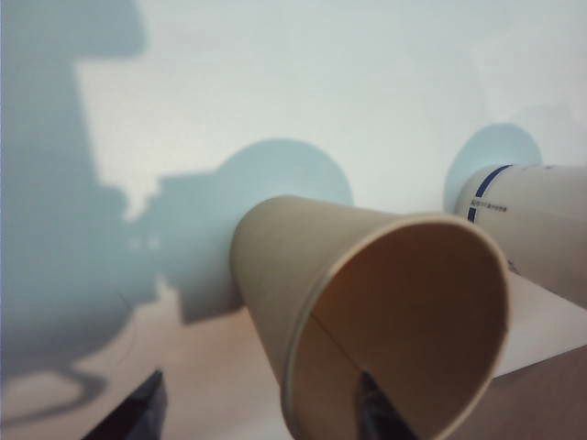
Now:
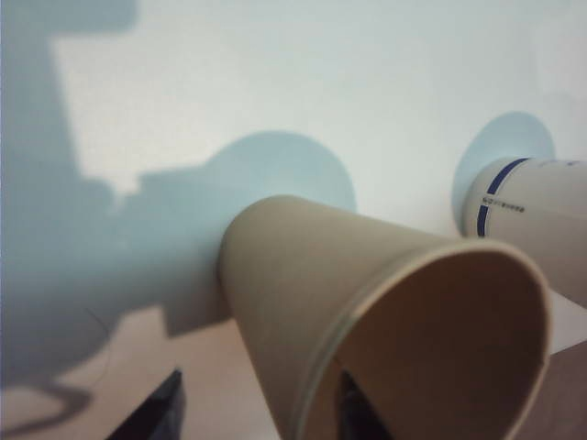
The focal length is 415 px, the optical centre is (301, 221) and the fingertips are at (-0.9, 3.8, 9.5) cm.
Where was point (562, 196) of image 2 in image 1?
[539, 196]
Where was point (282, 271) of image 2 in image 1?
[281, 250]
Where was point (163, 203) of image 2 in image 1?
[180, 203]
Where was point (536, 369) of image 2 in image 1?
[502, 335]
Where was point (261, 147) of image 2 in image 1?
[266, 153]
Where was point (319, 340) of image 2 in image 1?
[301, 297]
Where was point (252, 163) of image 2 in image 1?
[258, 168]
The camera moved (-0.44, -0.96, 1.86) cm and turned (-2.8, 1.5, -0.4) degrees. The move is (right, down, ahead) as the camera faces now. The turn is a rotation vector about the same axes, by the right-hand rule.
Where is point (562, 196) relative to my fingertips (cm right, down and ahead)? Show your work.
Match in image 1: (539, 196)
Lens distortion: small
Without the rotation = (539, 196) rotated by (2.8, -1.5, 0.4) degrees = (526, 178)
Disparity in x = 526 - 562 = -36 px
Pixels from centre = 526 - 301 = 225 px
Depth = (focal length * move right - pixels from centre * move ahead) / disparity = (415 * (-0.44) - 225 * 1.86) / (-36) = (-182.6 - 418.5) / (-36) = -601.1 / (-36) = 16.7 cm
Right of the camera = (x - centre x) * depth / focal length = (562 - 301) * 16.7 / 415 = 10.5 cm
Down from the camera = (y - centre y) * depth / focal length = (196 - 221) * 16.7 / 415 = -1.0 cm
From the fingertips = (right, down, depth) - fingertips = (10.5, -1.0, 16.7) - (-0.9, 3.8, 9.5) = (11.4, -4.8, 7.2) cm
Would the fingertips close on that exact spot? no
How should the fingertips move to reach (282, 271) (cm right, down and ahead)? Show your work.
Match in image 1: (281, 250)
Lens distortion: small
Without the rotation = (281, 250) rotated by (2.8, -1.5, 0.4) degrees = (270, 230)
Disparity in y = 230 - 271 = -41 px
Pixels from centre = 230 - 221 = 9 px
Depth = (focal length * move down - pixels from centre * move ahead) / disparity = (415 * (-0.96) - 9 * 1.86) / (-41) = (-398.4 - 16.74) / (-41) = -415.14 / (-41) = 10.1 cm
Right of the camera = (x - centre x) * depth / focal length = (282 - 301) * 10.1 / 415 = -0.5 cm
Down from the camera = (y - centre y) * depth / focal length = (271 - 221) * 10.1 / 415 = 1.2 cm
From the fingertips = (right, down, depth) - fingertips = (-0.5, 1.2, 10.1) - (-0.9, 3.8, 9.5) = (0.4, -2.6, 0.6) cm
Would the fingertips close on that exact spot? no
